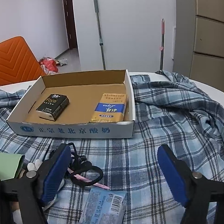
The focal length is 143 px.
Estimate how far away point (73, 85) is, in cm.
37.7
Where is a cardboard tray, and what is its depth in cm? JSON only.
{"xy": [76, 130], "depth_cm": 22.1}
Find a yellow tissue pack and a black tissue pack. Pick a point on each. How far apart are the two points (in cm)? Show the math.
Yellow tissue pack: at (110, 107), depth ≈ 26.9 cm
Black tissue pack: at (54, 105), depth ≈ 28.1 cm
Offset in the image plane ≈ 11.9 cm
Depth offset = 28.1 − 26.9 = 1.2 cm
Total distance = √(offset in the image plane² + depth offset²) = √(11.9² + 1.2²) = 12.0 cm
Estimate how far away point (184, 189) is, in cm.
6.2
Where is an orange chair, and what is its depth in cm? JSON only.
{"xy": [11, 60], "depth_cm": 73.6}
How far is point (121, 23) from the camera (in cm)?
113.6
